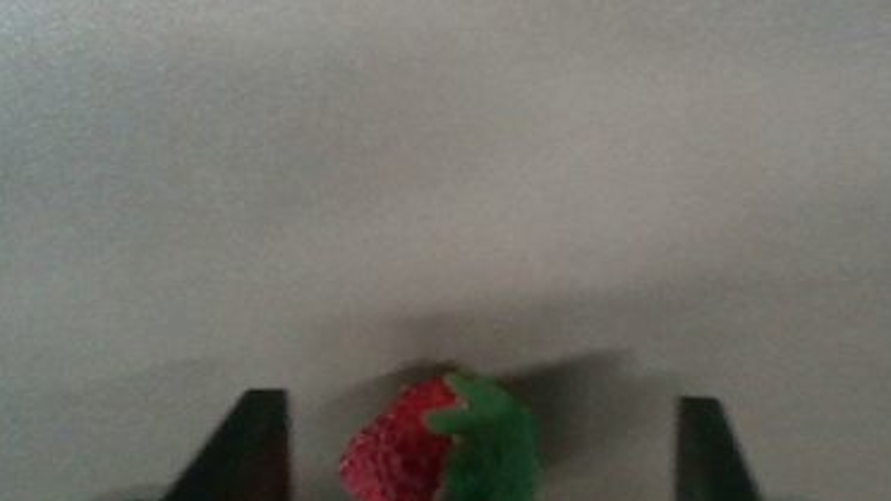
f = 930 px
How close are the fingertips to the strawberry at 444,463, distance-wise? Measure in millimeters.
11
